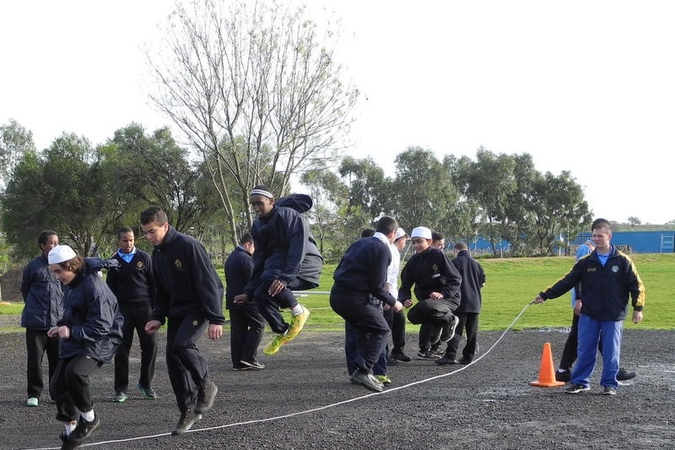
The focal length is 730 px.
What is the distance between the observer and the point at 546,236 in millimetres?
75750

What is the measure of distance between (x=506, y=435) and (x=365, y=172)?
70142 millimetres

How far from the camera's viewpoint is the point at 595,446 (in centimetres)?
621

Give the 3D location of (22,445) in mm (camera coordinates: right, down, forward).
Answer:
(-2836, 1982, 6539)

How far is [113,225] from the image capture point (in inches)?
1991

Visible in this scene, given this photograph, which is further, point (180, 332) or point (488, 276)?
point (488, 276)

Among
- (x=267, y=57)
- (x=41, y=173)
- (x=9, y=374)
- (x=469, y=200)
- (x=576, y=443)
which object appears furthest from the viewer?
(x=469, y=200)

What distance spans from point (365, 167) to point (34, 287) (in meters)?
68.2

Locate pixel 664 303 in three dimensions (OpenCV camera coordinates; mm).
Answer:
(12738, 3057, 28312)

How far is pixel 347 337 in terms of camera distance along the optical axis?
9828 millimetres

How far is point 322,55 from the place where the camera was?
19484 millimetres

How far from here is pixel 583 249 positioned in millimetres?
10445

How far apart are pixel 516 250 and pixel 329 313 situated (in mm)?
53557

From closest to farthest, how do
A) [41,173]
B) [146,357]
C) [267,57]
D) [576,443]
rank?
[576,443]
[146,357]
[267,57]
[41,173]

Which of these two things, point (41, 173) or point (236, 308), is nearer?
point (236, 308)

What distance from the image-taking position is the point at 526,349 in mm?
13172

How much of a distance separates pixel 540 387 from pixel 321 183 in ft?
190

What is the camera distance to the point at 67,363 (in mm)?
6426

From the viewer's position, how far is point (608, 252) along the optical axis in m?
8.91

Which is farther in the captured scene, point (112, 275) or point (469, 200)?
point (469, 200)

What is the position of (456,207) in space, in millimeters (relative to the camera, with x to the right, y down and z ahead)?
(11849, -1759, 72125)

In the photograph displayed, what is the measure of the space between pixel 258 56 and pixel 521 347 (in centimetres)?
1016

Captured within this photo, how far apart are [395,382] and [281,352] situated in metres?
3.71
